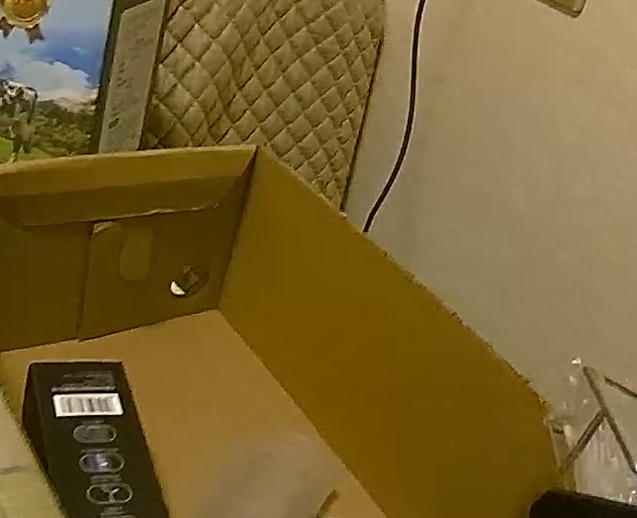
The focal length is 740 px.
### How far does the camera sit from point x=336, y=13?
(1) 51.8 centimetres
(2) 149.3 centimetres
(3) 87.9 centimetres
(3) 87.9 centimetres

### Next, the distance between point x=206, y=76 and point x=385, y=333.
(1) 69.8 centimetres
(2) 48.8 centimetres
(2) 48.8 centimetres

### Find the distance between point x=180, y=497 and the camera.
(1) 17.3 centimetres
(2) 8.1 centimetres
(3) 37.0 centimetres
(3) 37.0 centimetres

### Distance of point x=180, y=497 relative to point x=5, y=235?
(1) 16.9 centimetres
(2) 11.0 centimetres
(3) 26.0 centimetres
(1) 16.9 centimetres

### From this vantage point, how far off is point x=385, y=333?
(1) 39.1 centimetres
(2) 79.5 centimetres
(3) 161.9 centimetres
(1) 39.1 centimetres

